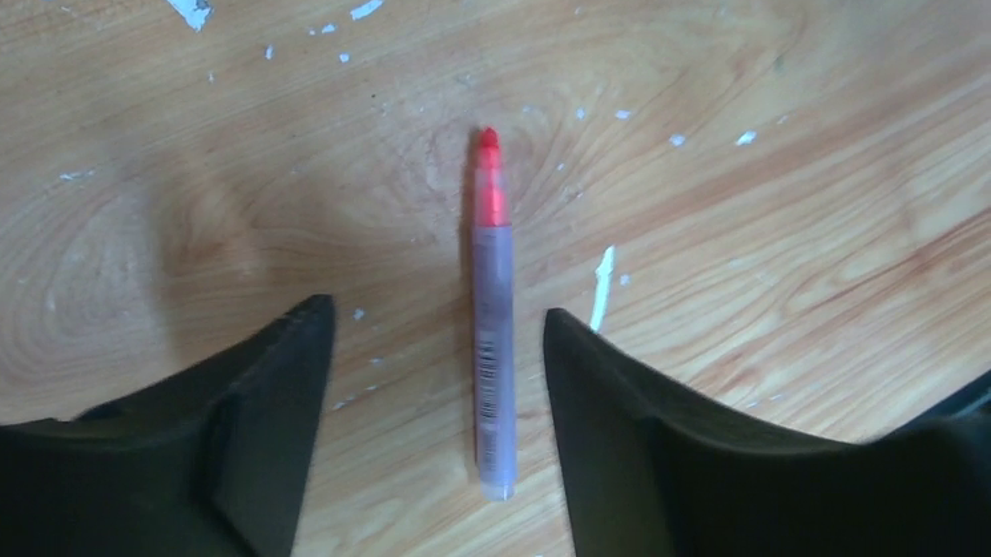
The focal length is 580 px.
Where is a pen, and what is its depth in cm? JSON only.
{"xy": [495, 403], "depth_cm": 16.4}
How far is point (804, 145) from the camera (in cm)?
18.9
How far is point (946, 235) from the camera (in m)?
0.216
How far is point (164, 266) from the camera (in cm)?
13.9
